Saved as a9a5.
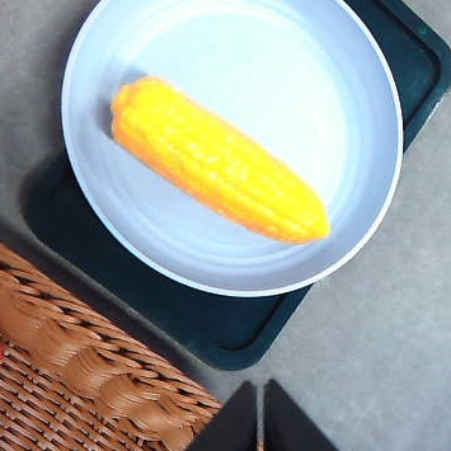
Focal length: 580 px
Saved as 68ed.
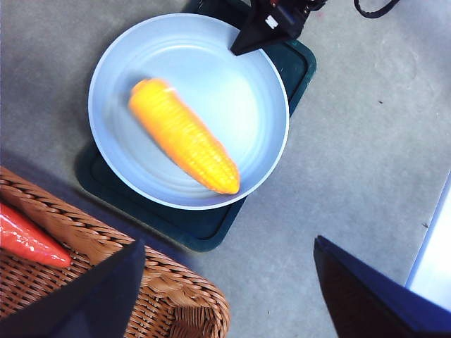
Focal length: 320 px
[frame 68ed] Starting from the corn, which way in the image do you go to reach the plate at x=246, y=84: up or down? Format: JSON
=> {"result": "up"}
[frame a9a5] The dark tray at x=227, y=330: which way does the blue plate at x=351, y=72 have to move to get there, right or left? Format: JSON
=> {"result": "left"}
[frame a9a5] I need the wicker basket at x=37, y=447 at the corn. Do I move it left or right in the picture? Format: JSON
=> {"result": "right"}
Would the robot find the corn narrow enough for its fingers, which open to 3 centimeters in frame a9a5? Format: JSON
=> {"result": false}
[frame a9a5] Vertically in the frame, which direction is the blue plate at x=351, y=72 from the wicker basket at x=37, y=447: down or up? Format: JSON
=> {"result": "up"}
